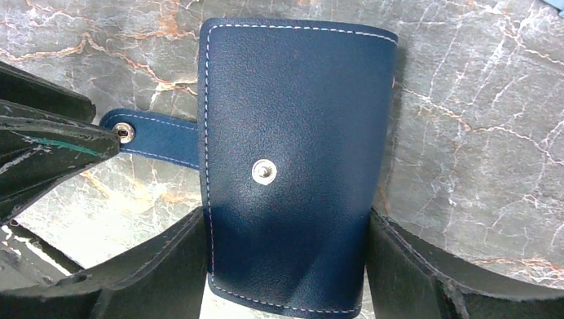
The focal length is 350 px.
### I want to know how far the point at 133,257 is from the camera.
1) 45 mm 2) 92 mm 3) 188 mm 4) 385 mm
2

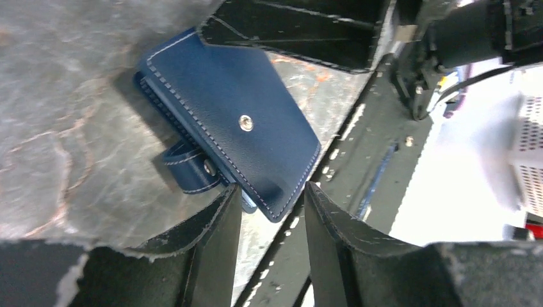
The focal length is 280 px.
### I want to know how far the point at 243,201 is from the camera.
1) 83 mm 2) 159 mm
2

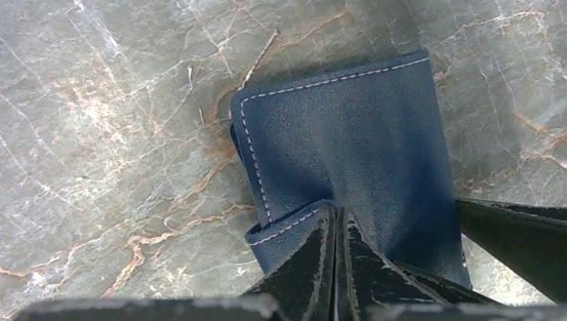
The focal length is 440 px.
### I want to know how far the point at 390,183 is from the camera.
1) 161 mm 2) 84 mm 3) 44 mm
1

